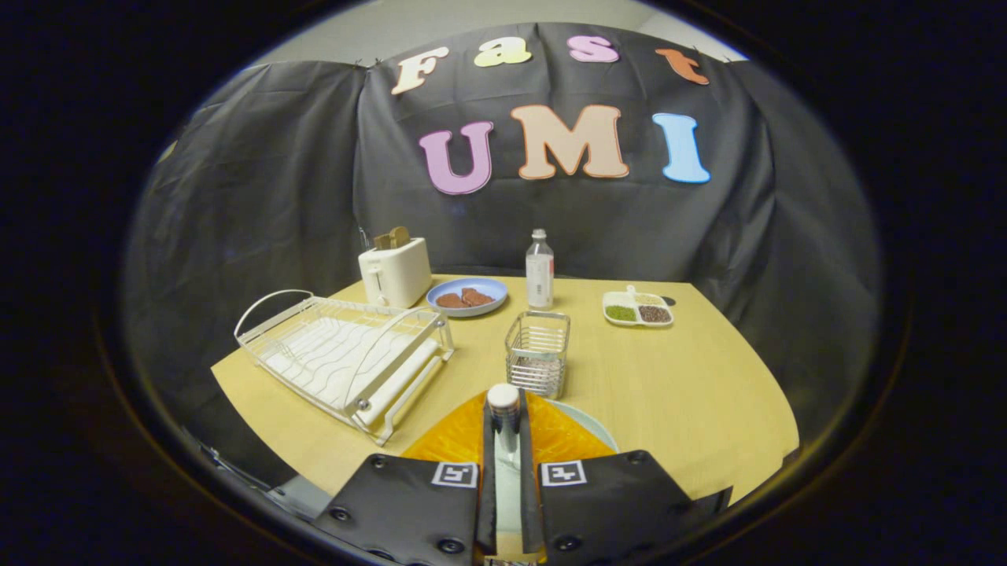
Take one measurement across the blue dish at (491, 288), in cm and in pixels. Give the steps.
Actual size ≈ 21.8 cm
Opposite edges: (426, 297), (506, 297)
Apparent size = 506 - 426 = 80 px
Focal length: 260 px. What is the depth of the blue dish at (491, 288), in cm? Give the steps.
Depth = focal length · actual size / apparent size = 260 · 21.8 / 80 = 70.8 cm
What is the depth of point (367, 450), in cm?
25.7
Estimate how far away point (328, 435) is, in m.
0.27
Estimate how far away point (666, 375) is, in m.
0.36
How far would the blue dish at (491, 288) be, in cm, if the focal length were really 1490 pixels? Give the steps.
Depth = focal length · actual size / apparent size = 1490 · 21.8 / 80 = 406.0 cm
